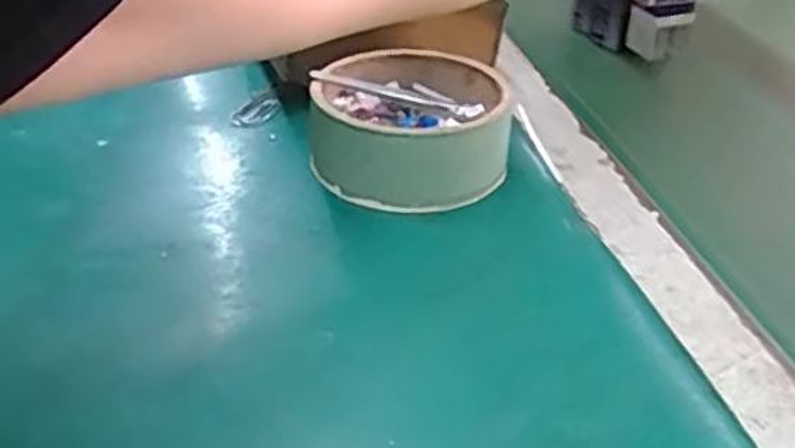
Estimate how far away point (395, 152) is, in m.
0.486
